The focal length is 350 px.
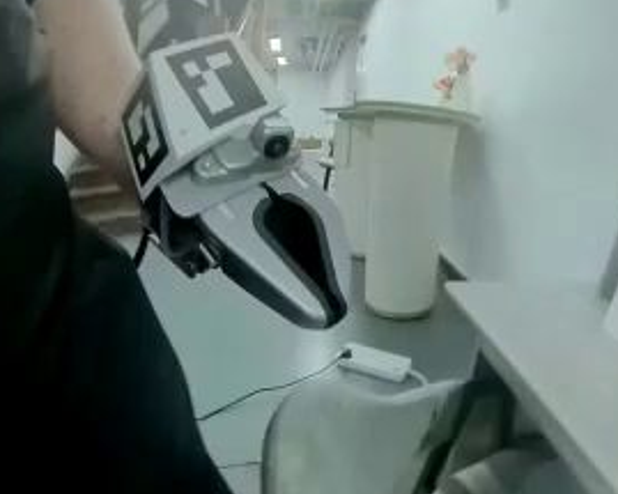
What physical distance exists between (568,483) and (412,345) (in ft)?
2.468

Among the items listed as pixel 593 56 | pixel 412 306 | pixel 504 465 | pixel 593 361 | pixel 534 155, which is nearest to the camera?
pixel 593 361

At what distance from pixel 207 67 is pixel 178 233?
10.1cm

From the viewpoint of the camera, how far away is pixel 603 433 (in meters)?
0.223

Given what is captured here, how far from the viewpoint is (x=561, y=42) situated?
0.868 meters

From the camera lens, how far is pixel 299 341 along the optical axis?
4.052ft

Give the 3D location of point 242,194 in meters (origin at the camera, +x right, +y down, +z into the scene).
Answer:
(-0.042, -0.034, 0.242)

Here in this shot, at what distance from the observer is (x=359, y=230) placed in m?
1.902

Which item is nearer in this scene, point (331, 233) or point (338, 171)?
point (331, 233)

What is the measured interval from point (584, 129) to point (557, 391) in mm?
841

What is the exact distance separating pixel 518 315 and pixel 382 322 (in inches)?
33.49

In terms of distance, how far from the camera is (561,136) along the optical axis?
0.865 m

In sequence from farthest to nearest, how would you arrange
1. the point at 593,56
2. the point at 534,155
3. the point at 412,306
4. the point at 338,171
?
1. the point at 338,171
2. the point at 412,306
3. the point at 534,155
4. the point at 593,56

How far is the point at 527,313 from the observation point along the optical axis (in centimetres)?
46.5

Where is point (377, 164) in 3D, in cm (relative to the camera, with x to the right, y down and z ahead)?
(22.4, -29.2, 123.9)

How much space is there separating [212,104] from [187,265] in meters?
0.114

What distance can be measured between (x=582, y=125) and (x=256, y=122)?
3.185 ft

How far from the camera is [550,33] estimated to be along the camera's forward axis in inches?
36.35

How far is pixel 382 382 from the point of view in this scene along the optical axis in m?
0.964

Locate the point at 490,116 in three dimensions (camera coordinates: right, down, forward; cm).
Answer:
(68.0, -57.7, 130.2)

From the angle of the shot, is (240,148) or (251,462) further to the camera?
(251,462)

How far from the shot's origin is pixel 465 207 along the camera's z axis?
150.9 centimetres

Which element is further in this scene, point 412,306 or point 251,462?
point 412,306
